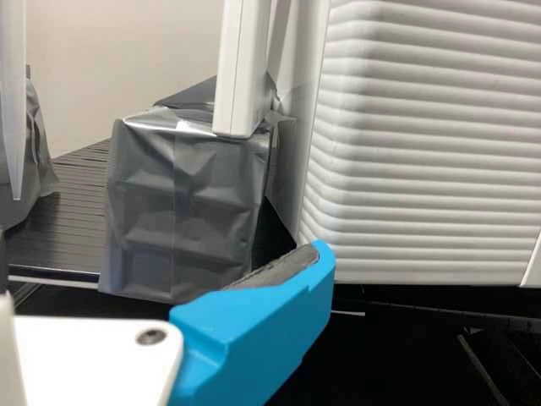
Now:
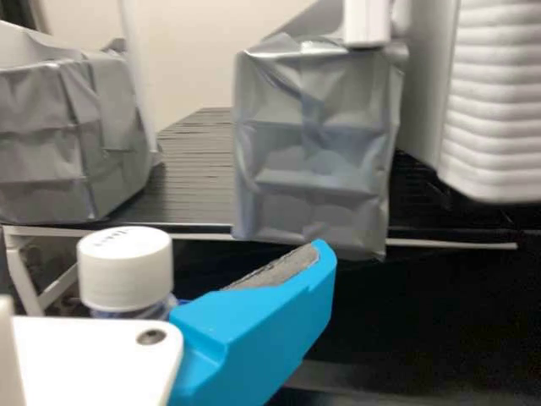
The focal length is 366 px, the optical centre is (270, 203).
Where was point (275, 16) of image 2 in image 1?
[210, 58]
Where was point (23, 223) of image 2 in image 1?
out of view
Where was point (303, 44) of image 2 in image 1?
[179, 122]
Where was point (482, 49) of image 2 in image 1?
[324, 155]
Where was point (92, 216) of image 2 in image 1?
out of view
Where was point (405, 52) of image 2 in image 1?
[266, 145]
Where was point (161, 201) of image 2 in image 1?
[40, 240]
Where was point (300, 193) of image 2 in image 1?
[170, 254]
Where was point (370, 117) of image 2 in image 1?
[236, 195]
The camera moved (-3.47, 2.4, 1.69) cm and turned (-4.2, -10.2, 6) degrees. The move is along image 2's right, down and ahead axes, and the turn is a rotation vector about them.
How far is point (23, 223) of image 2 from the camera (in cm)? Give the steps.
Same point in image 1: out of view, so can't triangulate
Depth ~ 28.6 cm
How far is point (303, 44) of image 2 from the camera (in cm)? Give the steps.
Same point in image 1: (179, 122)
Lens distortion: small
Corrected for the turn = (179, 122) rotated by (4.2, 10.2, -6) degrees = (236, 103)
Disparity in x = 236 - 303 = -67 px
Pixels from centre = 236 - 270 = -34 px
Depth = (focal length * move right - pixels from centre * move ahead) / disparity = (366 * (-3.47) - (-34) * 1.69) / (-67) = (-1270.02 - (-57.46)) / (-67) = -1212.56 / (-67) = 18.1 cm
